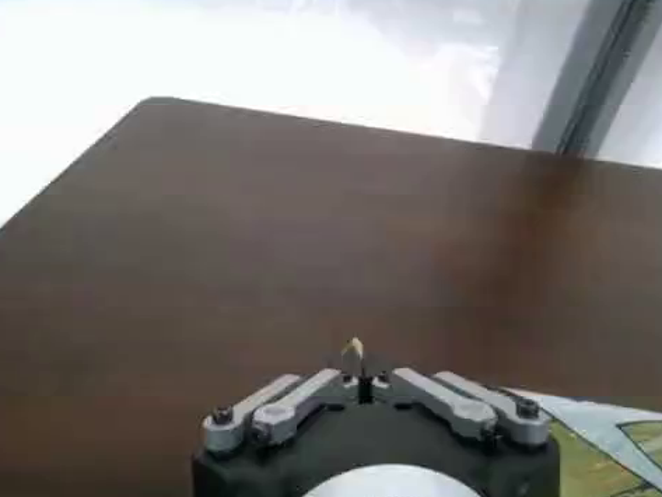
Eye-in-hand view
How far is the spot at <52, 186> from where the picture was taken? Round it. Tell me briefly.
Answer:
Around 14 inches.
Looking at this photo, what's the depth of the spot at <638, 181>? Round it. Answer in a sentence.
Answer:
Its depth is about 18 inches.
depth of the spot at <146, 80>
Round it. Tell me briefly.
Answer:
25 inches.
